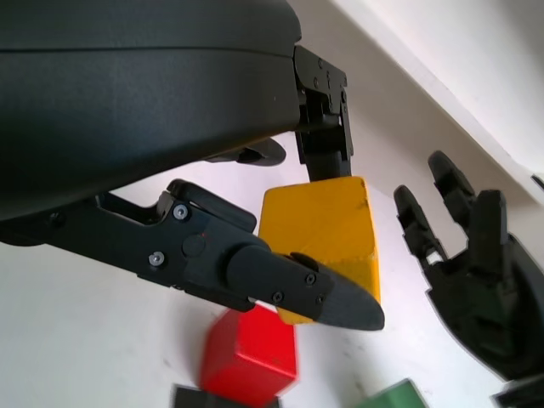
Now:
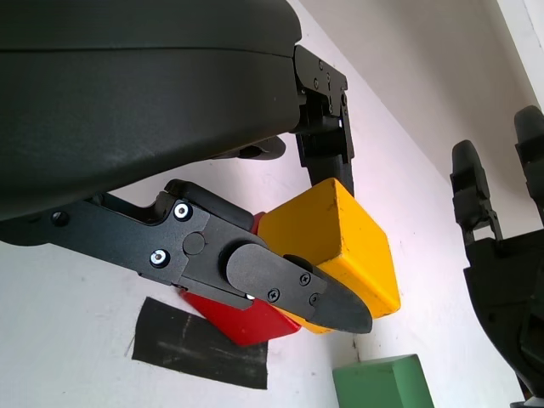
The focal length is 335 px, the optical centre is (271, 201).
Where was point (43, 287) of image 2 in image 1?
[103, 395]
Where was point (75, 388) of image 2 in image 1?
out of view
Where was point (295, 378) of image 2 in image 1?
out of view
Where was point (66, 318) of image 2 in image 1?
out of view
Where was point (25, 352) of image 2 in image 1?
out of view
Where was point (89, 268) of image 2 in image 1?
[131, 371]
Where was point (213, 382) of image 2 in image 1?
out of view
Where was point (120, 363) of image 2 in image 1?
out of view
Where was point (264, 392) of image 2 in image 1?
out of view
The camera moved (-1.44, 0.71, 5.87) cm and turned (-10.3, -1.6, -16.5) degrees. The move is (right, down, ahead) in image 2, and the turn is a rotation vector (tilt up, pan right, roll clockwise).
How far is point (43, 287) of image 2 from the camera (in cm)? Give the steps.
Same point in image 1: (103, 395)
Lens distortion: small
Without the rotation = (103, 395) rotated by (10.3, 1.6, 16.5) degrees = (90, 272)
Parallax in x = 90 - 43 = 47 px
Pixels from centre = 90 - 271 = -181 px
Depth = (focal length * move right - pixels from centre * move ahead) / parallax = (335 * (-1.44) - (-181) * 5.87) / 47 = (-482.4 - (-1062.47)) / 47 = 580.07 / 47 = 12.3 cm
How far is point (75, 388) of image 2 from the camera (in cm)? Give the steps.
Same point in image 1: out of view, so can't triangulate
Depth ≈ 12.2 cm
